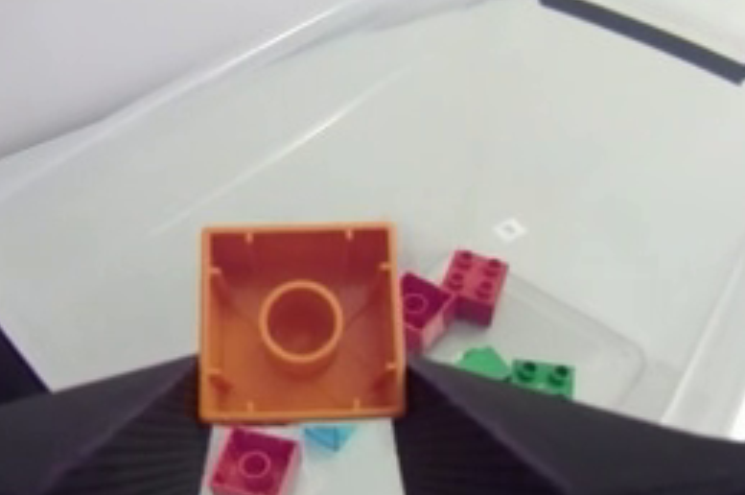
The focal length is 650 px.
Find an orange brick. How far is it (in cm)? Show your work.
Location: (303, 326)
Edge pixels: (200, 326), (402, 321)
Span in pixels = √((402 - 200)² + (326 - 321)²) = 202 px
True span ≈ 3.1 cm
Distance from the camera = focal length · true span / span in pixels = 650 · 3.1 / 202 = 10.0 cm
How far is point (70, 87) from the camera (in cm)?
49.8
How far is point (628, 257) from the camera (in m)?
0.367
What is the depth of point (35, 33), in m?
0.457
